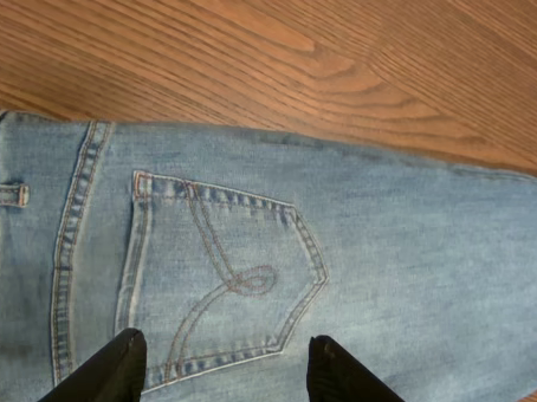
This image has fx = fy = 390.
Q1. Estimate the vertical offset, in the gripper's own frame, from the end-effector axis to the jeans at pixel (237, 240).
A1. Go 6.3cm down.

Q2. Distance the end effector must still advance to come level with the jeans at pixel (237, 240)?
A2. Roughly 16.3cm ahead of the tips.

